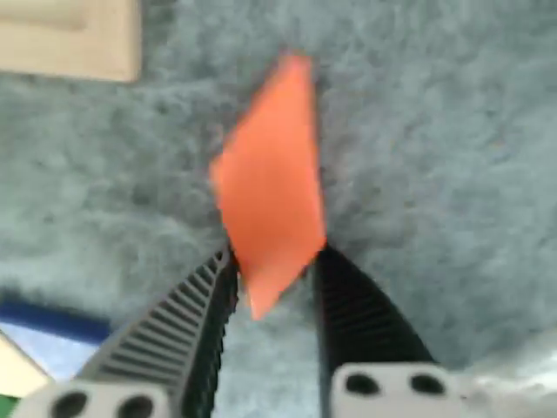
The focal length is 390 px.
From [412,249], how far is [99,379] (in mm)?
83

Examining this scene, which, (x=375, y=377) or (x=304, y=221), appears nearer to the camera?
(x=375, y=377)

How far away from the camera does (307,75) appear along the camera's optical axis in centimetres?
8.8

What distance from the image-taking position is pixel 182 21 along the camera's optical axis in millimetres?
83

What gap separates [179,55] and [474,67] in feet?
0.215

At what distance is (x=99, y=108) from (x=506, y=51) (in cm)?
9.2

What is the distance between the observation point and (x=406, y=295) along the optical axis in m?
0.119

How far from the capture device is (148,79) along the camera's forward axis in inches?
3.49

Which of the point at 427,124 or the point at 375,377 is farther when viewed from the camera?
the point at 427,124

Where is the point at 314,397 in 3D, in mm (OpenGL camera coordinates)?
(16, -67, -139)

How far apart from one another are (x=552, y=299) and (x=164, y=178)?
0.121m

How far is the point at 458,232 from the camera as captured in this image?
108 millimetres

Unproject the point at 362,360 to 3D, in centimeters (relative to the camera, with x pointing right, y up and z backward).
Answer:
(1.9, -3.2, -8.1)

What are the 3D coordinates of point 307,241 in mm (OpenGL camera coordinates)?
(10, -10, -106)

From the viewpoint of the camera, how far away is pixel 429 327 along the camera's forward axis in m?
0.126

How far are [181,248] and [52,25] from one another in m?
0.060

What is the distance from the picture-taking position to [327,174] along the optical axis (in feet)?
0.325

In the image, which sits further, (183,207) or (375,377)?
(183,207)

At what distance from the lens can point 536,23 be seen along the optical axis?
0.087m

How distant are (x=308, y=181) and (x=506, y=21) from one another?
5.5 cm

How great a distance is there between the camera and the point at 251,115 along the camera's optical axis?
9.1cm
